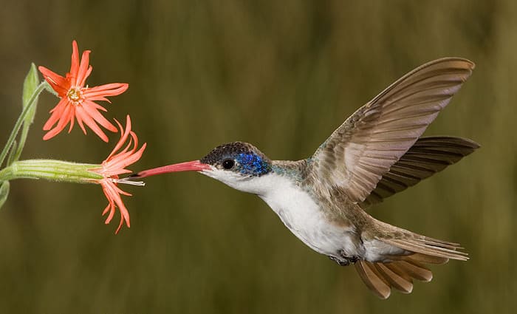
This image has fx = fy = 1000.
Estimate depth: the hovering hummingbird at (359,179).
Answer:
29.4 centimeters.
